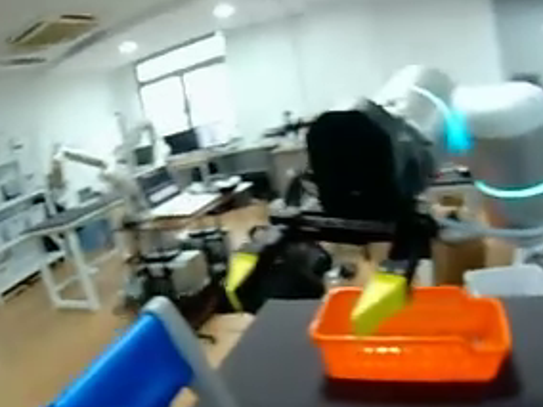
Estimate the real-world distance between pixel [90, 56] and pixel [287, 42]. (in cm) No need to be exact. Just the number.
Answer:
261
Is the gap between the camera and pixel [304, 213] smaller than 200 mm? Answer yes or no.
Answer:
No
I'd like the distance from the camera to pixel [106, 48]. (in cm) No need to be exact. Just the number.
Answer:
468
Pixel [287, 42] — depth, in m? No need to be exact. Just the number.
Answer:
5.26
